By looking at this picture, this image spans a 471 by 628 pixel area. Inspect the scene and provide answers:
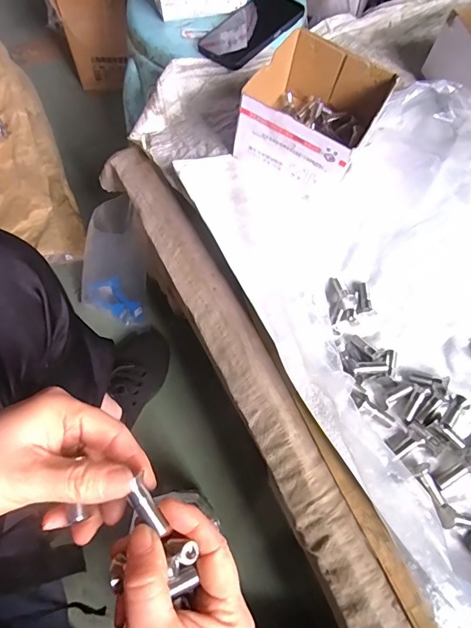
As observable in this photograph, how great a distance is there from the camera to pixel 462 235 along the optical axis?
452 millimetres

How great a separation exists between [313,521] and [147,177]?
0.42 m

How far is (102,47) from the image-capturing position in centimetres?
92.7

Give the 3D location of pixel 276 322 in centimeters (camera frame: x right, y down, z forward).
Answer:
(4.0, 0.8, 40.7)

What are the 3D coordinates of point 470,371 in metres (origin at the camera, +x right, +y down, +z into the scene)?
(0.230, 0.056, 0.407)

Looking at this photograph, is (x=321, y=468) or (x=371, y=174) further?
(x=371, y=174)

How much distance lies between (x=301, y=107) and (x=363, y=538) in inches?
19.17

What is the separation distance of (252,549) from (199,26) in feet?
2.57

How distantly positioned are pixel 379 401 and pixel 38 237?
0.70 m

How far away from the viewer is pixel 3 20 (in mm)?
1144

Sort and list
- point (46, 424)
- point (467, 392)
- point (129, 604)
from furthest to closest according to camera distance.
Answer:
point (467, 392)
point (46, 424)
point (129, 604)

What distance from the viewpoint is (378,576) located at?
0.36 m

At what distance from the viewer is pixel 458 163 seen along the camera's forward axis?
48.5cm

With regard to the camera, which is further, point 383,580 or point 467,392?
point 467,392

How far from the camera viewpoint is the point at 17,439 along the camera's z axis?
21.4 centimetres

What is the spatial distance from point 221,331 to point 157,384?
31.2 cm

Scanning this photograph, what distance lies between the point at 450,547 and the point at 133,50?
744 mm

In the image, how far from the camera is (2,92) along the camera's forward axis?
97.3cm

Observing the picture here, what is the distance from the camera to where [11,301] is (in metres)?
0.34

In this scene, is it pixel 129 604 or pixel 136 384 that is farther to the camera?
pixel 136 384

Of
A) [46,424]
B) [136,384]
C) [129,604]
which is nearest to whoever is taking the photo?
[129,604]

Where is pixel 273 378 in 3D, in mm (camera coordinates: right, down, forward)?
(38, 65, 417)

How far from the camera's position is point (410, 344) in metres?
0.42
